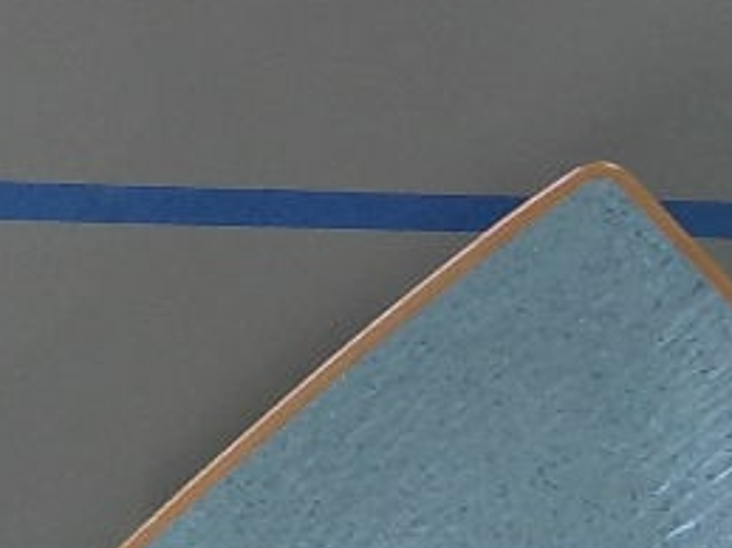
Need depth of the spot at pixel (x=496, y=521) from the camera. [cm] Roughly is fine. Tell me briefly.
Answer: The camera sees the spot at pixel (x=496, y=521) at a depth of 31cm.
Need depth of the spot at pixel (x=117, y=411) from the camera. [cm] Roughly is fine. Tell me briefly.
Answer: The camera sees the spot at pixel (x=117, y=411) at a depth of 35cm.
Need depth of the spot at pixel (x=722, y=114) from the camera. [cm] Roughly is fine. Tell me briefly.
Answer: The camera sees the spot at pixel (x=722, y=114) at a depth of 36cm.
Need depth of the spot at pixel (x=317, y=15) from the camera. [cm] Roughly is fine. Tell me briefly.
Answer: The camera sees the spot at pixel (x=317, y=15) at a depth of 35cm.
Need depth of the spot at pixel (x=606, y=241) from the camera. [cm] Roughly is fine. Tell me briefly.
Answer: The camera sees the spot at pixel (x=606, y=241) at a depth of 30cm.
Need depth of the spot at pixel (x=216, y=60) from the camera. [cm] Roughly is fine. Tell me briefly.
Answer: The camera sees the spot at pixel (x=216, y=60) at a depth of 35cm.
